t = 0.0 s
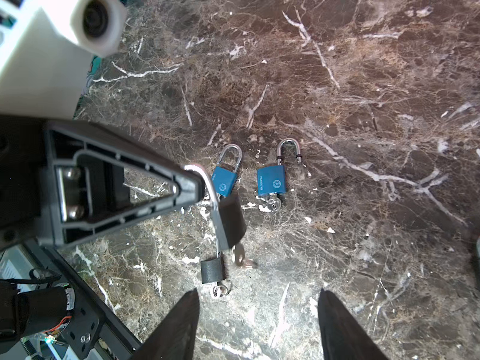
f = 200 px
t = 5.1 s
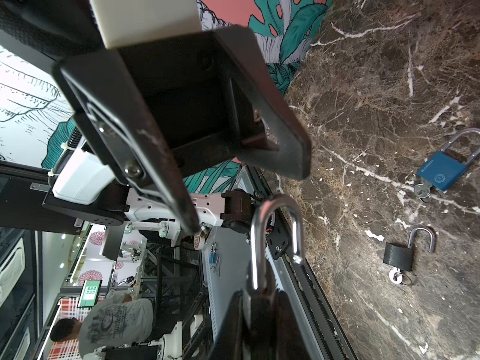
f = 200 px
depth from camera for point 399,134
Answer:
About 29.8 centimeters
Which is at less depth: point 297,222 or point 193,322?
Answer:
Point 193,322
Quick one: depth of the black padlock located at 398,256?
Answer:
About 25.1 centimeters
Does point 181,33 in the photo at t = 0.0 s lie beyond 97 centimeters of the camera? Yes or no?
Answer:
No
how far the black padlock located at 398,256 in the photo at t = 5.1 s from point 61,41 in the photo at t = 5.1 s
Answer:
About 38.8 centimeters
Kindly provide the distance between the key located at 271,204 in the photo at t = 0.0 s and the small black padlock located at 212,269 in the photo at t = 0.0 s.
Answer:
About 11.4 centimeters
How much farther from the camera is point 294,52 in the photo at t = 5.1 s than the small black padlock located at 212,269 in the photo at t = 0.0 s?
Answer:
35.5 centimeters
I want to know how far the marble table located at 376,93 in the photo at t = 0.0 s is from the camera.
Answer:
About 24.1 centimeters
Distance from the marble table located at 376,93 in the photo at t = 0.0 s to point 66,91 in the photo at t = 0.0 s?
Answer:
About 30.0 centimeters
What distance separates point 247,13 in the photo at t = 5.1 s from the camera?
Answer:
About 54.9 centimeters
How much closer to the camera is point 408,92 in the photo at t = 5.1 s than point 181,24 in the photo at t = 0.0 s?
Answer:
14.5 centimeters
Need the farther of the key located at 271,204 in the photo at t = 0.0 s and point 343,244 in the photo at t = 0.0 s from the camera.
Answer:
The key located at 271,204 in the photo at t = 0.0 s
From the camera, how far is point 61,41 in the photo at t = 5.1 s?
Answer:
About 14.3 centimeters
